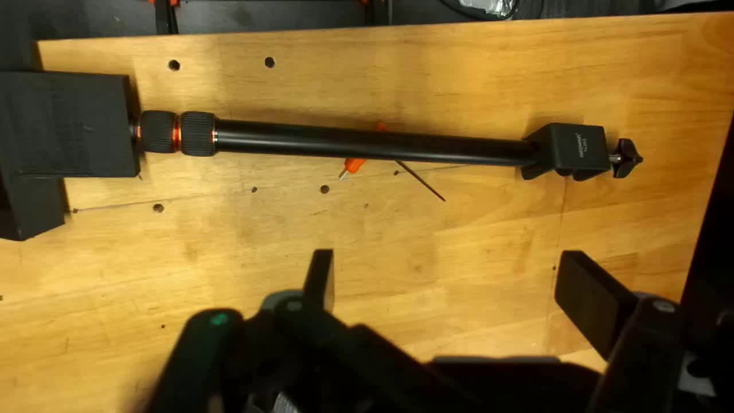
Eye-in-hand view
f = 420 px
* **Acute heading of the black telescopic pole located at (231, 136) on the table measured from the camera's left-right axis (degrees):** 7°
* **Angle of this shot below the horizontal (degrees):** 65°
